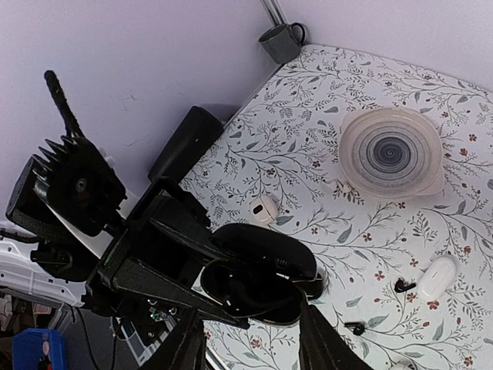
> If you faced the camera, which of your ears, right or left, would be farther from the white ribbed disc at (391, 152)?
Right
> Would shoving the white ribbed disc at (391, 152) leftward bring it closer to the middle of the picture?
Yes
